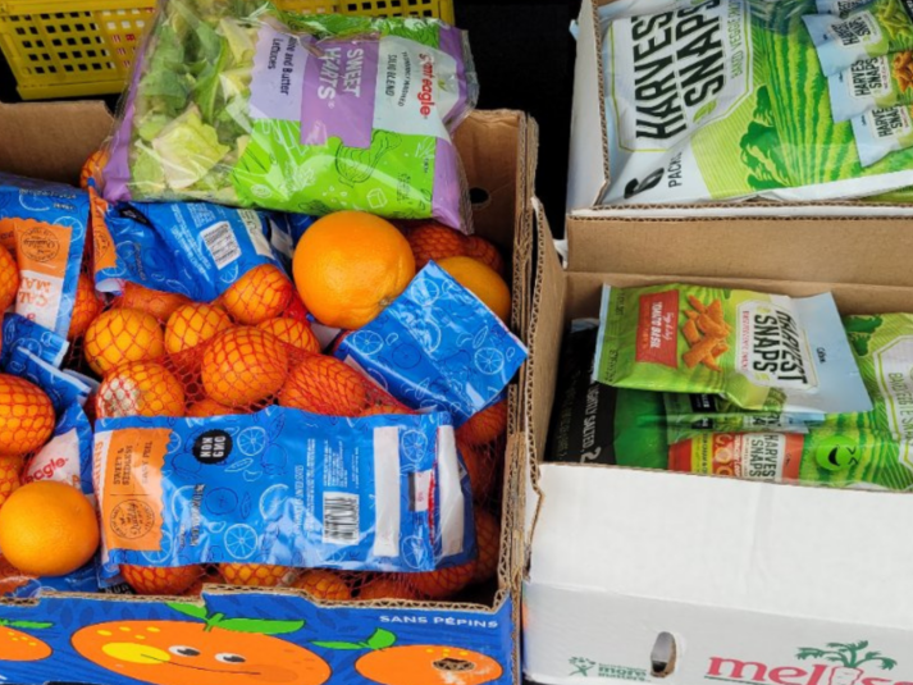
[INFO] lens-to-yellow plastic crate at column 124, row 18 distance: 121 centimeters
[INFO] the point at column 555, row 557 camera range: 83 centimeters
[INFO] the green snack bag at column 729, row 348 depth: 94 centimeters
[INFO] depth to the point at column 475, row 3: 146 centimeters
